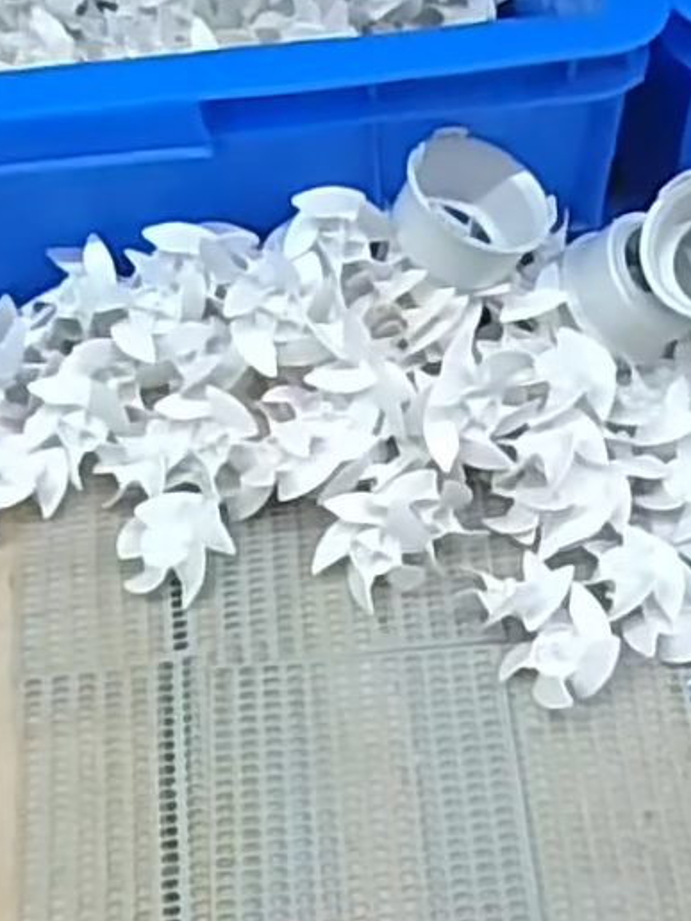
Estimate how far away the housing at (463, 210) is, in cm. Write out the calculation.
Opposite edges: (409, 156), (521, 264)
Actual size ≈ 5.6 cm
Size in the image = √((521 - 409)² + (264 - 156)²) = 156 px
Focal length ≈ 1200 px
Depth = focal length × actual size / size in the image = 1200 × 5.6 / 156 = 43.1 cm
